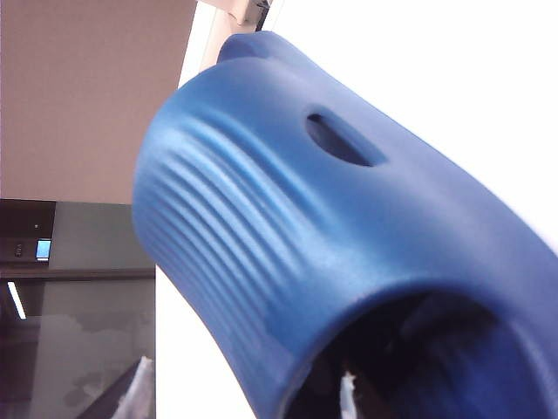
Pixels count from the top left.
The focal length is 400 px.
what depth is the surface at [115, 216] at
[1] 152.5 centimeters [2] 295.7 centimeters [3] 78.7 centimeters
2
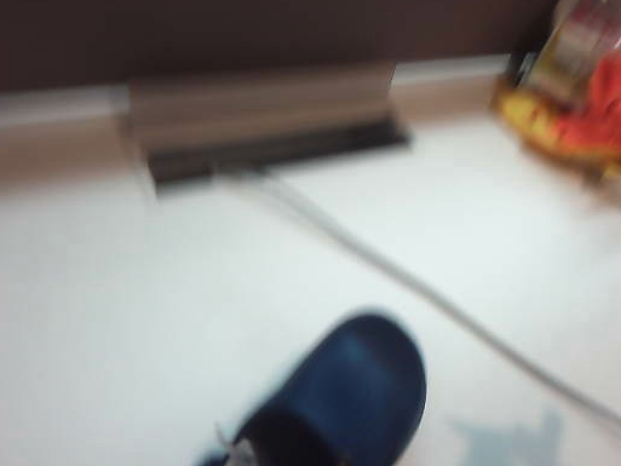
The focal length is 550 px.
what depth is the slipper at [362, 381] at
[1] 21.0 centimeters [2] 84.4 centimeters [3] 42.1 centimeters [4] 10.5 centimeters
3
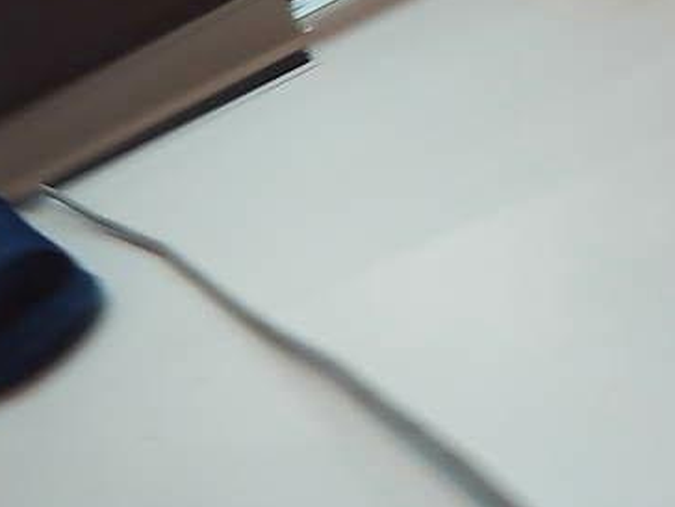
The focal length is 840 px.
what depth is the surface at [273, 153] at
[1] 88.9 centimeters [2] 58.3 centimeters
2
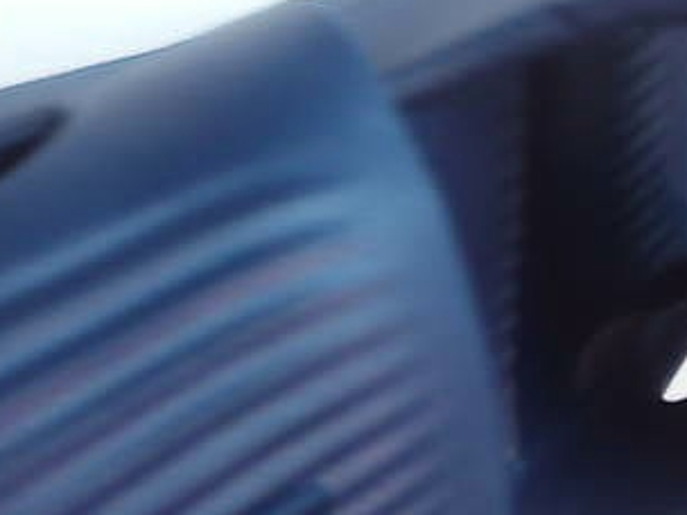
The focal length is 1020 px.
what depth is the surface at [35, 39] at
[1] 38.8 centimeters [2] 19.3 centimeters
2
